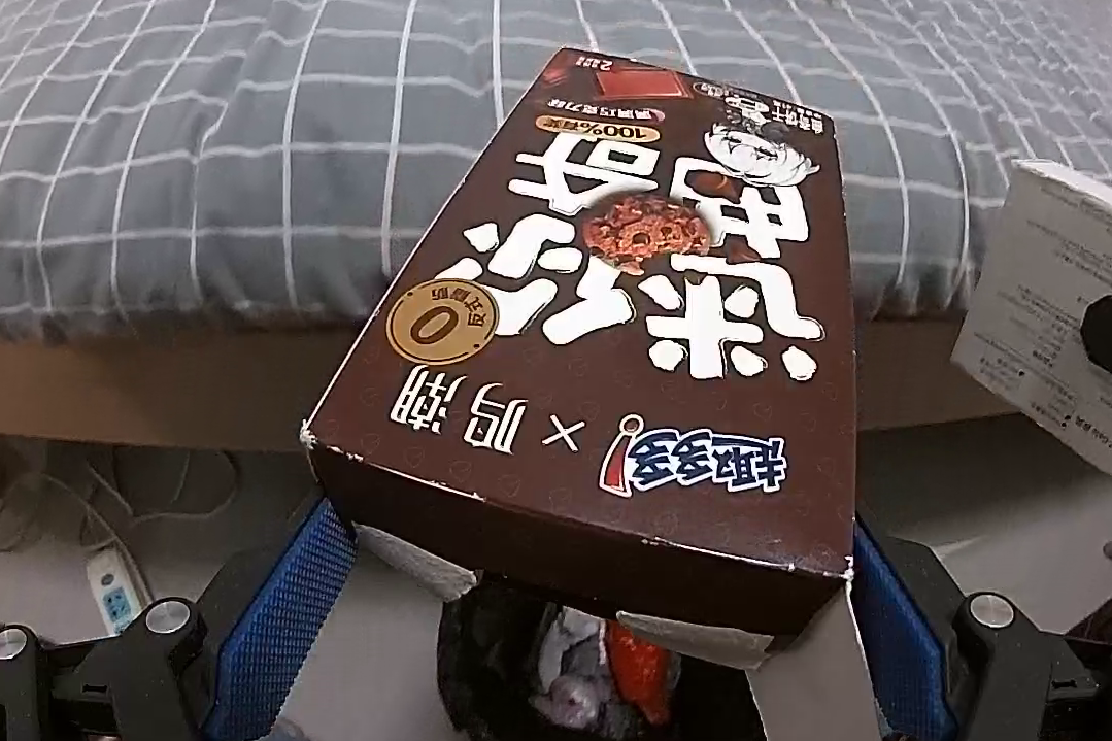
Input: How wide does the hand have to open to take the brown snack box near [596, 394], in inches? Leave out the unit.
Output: 3.5
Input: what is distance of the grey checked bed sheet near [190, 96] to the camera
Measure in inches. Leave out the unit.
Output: 10.2
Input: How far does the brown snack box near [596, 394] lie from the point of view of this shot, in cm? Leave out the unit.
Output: 10.4
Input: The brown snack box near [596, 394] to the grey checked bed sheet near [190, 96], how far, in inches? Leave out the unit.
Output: 11.0
